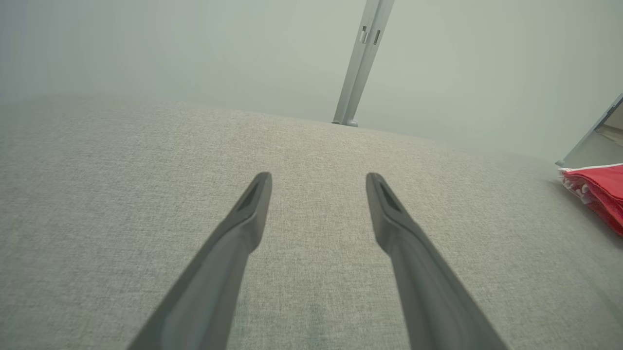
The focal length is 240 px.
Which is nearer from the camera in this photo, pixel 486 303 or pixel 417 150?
pixel 486 303

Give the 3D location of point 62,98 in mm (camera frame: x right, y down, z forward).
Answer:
(-338, -93, 304)

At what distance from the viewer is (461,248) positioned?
221 mm

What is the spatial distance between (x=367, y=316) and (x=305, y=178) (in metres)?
0.138

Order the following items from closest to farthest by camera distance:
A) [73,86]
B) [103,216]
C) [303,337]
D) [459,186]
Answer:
[303,337] → [103,216] → [459,186] → [73,86]

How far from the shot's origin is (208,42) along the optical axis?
57.4 cm

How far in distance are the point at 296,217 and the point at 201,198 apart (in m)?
0.083

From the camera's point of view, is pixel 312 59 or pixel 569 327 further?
pixel 312 59

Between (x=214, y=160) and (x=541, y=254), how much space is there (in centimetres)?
35.5

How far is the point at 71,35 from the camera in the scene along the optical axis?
525mm

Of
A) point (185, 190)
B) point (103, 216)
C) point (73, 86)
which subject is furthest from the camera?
point (73, 86)

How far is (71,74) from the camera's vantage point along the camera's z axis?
57.2 cm

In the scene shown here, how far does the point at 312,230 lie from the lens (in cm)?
20.2

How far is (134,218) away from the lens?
0.177m

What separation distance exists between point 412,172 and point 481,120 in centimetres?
69.4

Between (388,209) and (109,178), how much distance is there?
0.235 metres

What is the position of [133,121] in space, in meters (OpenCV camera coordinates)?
(-0.214, -0.055, 0.281)

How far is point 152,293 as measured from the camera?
141mm

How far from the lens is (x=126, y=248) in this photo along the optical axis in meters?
0.158

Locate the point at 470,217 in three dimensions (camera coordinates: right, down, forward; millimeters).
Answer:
(176, 56, 260)

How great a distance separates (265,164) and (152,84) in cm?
55.5

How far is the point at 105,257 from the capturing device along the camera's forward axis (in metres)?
0.151

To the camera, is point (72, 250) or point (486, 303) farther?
point (486, 303)
